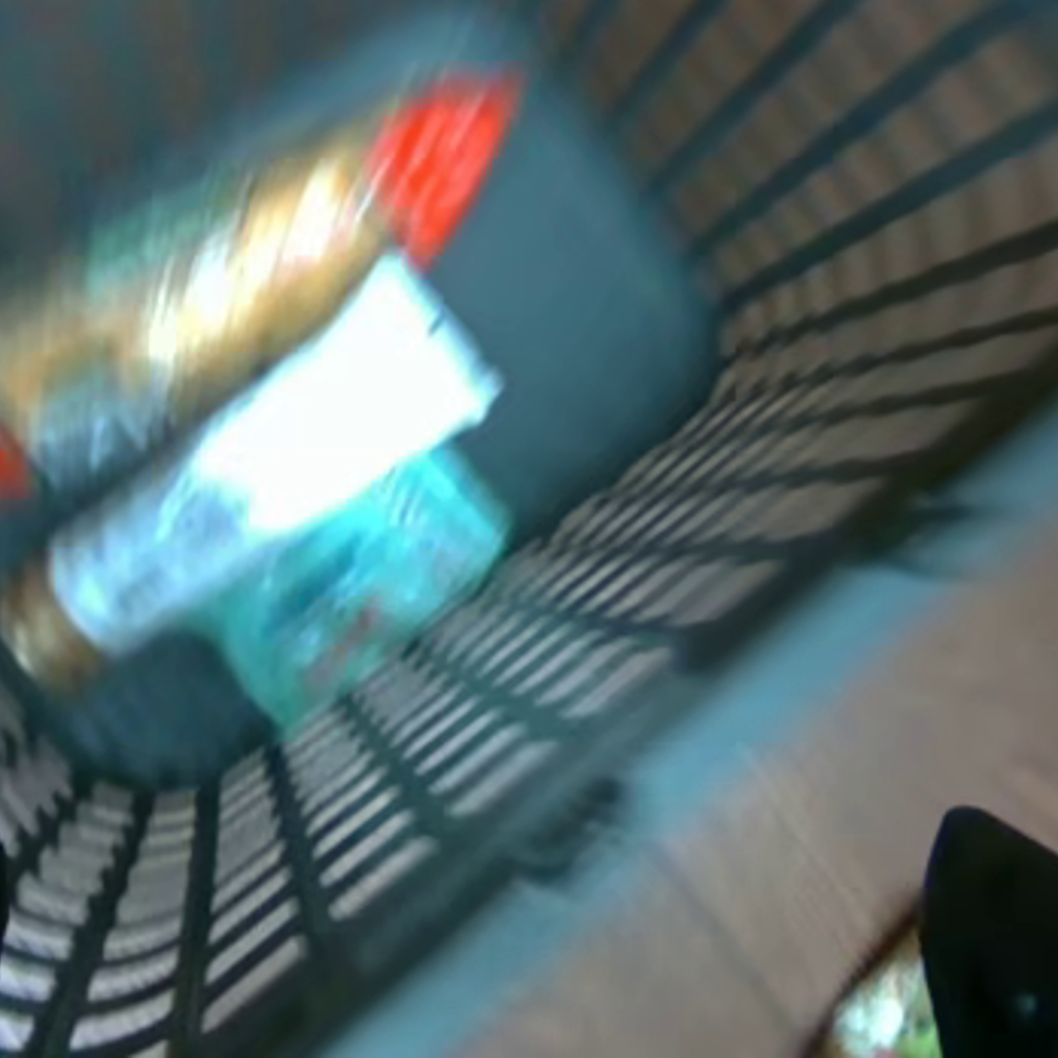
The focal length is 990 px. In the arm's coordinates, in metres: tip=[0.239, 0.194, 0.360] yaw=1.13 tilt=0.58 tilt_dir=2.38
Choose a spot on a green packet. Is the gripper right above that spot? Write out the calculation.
Green packet: pixel (317, 615)
Where the gripper would land: (287, 660)
Gap right in the image ≈ 0.012 m
Gap up in the image ≈ 0.019 m
Image right, in the arm's axes = (cos(yaw), sin(yaw)) = (cos(1.13), sin(1.13)) = (0.427, 0.904)
Image up, in the arm's axes = (-sin(yaw), cos(yaw)) = (-0.904, 0.427)
Move = gap right × image right + gap up × image up = 0.012 × (0.427, 0.904) + 0.019 × (-0.904, 0.427) = (-0.012, 0.019) m
New position = tip + move = (0.239, 0.194) + (-0.012, 0.019) = (0.227, 0.213) m
Distance to move = √((-0.012)² + 0.019²) = 0.022 m
Lined up (within 0.02 m)? 0.022 ≥ 0.02, so no
